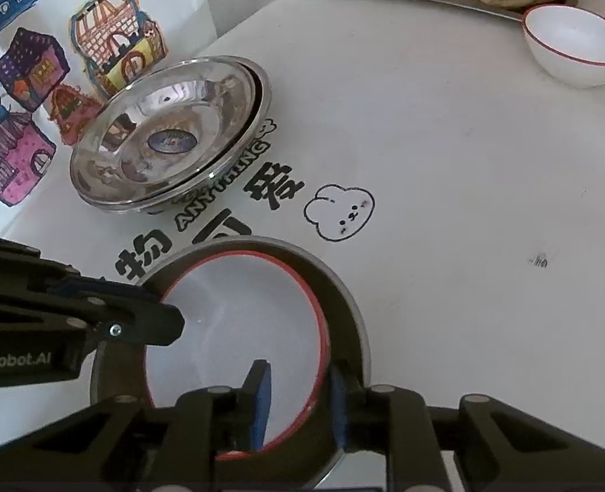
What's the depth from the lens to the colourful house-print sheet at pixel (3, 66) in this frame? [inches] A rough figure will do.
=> 11 in
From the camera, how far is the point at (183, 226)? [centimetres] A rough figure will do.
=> 28 cm
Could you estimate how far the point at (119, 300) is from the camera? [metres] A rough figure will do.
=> 0.16 m
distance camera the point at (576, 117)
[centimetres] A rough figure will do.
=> 25 cm
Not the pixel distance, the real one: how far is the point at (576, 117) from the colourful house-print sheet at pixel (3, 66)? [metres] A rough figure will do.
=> 0.44 m
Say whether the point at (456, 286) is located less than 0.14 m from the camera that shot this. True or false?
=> False
